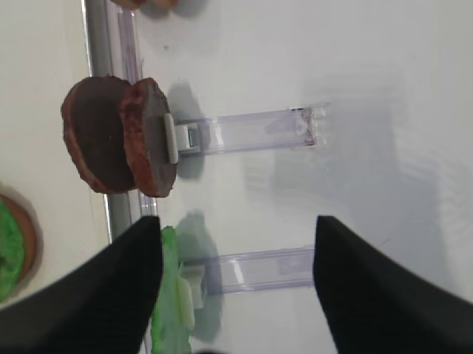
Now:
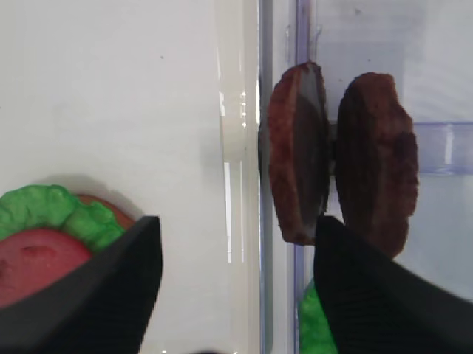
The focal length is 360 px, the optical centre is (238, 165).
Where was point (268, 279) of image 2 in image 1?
hidden
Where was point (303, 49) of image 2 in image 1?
[132, 72]
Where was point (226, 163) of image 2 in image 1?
hidden
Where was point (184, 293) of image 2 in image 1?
[64, 265]
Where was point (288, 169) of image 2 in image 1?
[70, 134]
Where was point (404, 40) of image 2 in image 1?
[199, 63]
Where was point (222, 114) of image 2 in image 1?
hidden
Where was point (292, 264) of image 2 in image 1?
hidden
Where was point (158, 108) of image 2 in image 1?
[36, 123]
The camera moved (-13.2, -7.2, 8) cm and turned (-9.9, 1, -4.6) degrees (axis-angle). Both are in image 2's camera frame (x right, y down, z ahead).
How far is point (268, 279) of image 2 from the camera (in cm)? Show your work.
In image 1: hidden, so can't triangulate
Estimated depth: about 25.8 cm
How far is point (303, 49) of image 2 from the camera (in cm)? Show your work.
In image 1: (132, 72)
Lens distortion: small
With the camera's turn undone = (132, 72) rotated by (9.9, -1, 4.6) degrees = (129, -8)
Disparity in x = 129 - 303 = -174 px
Pixels from centre = 129 - 238 = -109 px
Depth = (focal length * move right - pixels from centre * move ahead) / disparity = (360 * (-13.2) - (-109) * 8) / (-174) = (-4752 - (-872)) / (-174) = -3880 / (-174) = 22.3 cm
